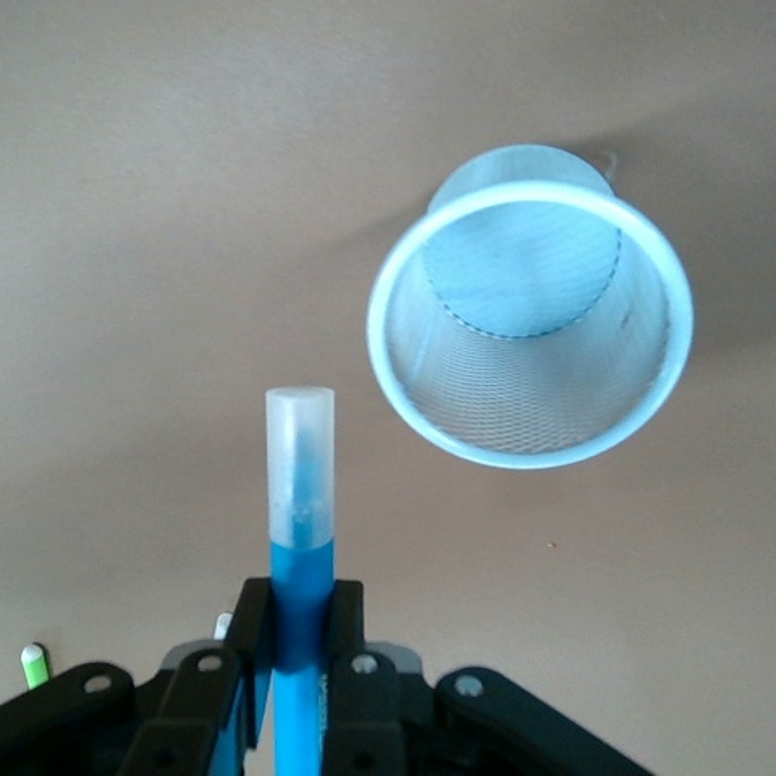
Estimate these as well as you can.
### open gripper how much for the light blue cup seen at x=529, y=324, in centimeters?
Just about 8.9 centimeters.

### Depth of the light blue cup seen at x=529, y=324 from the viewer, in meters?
It's roughly 0.271 meters from the lens.

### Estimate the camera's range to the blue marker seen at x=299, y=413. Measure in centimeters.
The blue marker seen at x=299, y=413 sits about 12.8 centimeters away.

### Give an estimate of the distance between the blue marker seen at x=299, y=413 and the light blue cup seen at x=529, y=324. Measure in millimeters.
It's about 172 millimeters.

